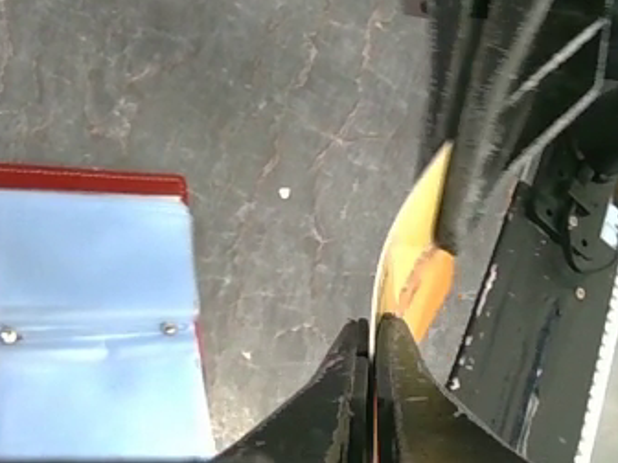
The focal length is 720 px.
Which is nearer to the camera, would you say: pixel (537, 318) or pixel (59, 146)?
=> Pixel (59, 146).
Measure the straight-line distance from pixel (173, 142) to pixel (537, 318). A rough figure will do.
=> Approx. 28 centimeters.
I'm trying to figure out if pixel (223, 287) or pixel (550, 384) is closer to the camera. Which?
=> Pixel (223, 287).
Pixel (173, 142) and pixel (328, 24): how much farther off is the second one? A rough figure will do.
=> Approx. 8 centimeters.
